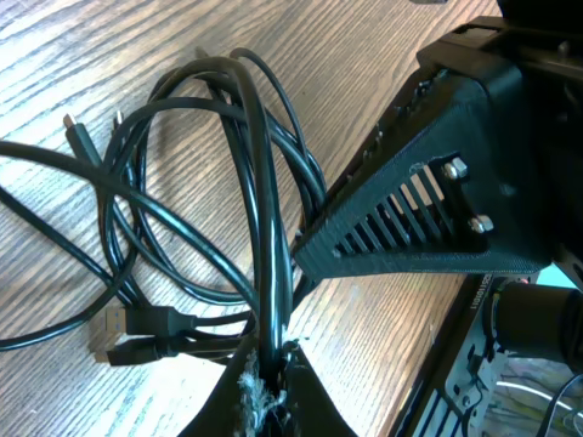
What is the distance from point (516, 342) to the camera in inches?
12.83

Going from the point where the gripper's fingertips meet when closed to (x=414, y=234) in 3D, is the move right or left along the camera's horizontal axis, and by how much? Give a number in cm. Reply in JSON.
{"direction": "right", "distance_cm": 4.7}

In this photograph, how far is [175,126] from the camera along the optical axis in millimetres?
223

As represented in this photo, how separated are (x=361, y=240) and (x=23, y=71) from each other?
17.4 centimetres

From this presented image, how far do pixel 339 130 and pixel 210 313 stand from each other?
0.16 metres

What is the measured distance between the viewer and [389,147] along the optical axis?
121mm

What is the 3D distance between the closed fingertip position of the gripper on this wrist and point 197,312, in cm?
14.4

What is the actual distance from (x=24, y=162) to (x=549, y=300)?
1.198 feet

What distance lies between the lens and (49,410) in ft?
0.60

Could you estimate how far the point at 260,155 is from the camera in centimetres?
9.0

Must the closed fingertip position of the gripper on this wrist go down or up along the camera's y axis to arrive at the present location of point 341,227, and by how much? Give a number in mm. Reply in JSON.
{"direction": "up", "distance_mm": 31}

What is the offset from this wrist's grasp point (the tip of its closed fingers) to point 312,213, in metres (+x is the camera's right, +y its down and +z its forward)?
(0.012, -0.036, 0.050)

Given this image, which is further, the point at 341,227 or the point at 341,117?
the point at 341,117

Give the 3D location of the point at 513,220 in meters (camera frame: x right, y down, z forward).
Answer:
(0.066, 0.001, 0.119)

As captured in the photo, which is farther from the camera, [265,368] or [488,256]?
[488,256]

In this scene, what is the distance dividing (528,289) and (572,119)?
28.0 cm

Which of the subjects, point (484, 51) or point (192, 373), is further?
point (192, 373)

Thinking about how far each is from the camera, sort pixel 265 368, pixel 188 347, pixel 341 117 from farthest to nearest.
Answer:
pixel 341 117, pixel 188 347, pixel 265 368

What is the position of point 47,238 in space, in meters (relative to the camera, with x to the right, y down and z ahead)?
(-0.117, 0.010, 0.184)

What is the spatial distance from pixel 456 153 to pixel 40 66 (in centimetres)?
19.0

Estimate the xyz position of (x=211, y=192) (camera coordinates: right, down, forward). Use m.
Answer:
(-0.048, -0.016, 0.236)

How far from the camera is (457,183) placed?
0.12 meters

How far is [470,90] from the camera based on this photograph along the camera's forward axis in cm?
10.4

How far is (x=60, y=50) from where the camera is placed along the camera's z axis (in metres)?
0.19

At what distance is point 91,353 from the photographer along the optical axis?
19.4cm

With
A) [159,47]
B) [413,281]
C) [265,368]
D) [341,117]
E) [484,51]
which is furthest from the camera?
[413,281]

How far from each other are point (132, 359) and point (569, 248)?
17.7 centimetres
